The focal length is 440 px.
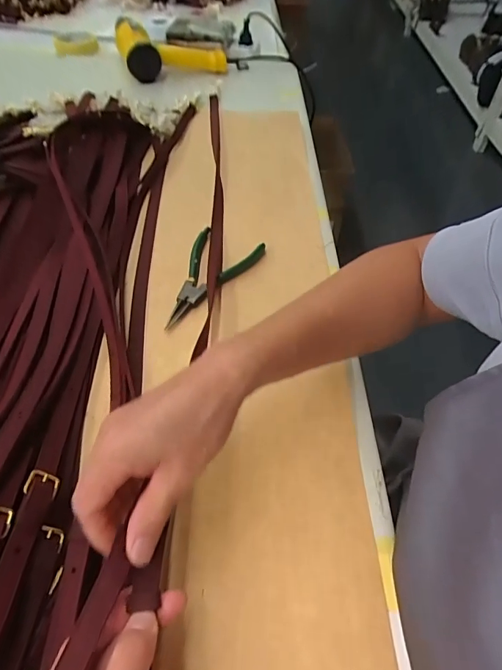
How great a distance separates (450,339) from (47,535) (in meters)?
0.432

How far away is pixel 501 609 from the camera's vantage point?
20.2 centimetres

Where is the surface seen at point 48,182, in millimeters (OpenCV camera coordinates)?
(-274, -206, 589)

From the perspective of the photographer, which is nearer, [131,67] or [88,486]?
[88,486]

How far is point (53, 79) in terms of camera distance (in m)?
0.995

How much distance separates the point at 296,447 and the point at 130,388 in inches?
6.36

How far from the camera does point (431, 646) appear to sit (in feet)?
0.803

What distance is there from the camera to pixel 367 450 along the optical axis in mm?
374

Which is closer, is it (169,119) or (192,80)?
(169,119)

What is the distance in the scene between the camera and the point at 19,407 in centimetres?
36.5

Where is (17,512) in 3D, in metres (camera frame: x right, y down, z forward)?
(-0.158, 0.120, 0.295)

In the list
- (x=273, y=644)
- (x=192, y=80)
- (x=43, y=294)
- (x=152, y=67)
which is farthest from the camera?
(x=192, y=80)

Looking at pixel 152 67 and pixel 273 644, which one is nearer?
pixel 273 644

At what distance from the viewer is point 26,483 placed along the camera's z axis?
1.027 feet

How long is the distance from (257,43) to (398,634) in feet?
4.238

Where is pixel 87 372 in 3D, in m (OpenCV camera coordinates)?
(-0.158, 0.036, 0.420)

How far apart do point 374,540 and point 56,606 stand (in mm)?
228

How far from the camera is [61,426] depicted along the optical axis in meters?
0.366

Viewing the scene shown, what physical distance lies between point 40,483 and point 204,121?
2.311 ft

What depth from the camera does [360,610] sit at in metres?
0.306

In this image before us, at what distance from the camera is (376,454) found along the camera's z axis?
37.3 cm

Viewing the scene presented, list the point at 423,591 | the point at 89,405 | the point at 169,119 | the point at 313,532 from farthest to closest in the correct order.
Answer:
the point at 169,119 → the point at 89,405 → the point at 313,532 → the point at 423,591

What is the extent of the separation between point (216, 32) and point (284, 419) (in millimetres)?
1056
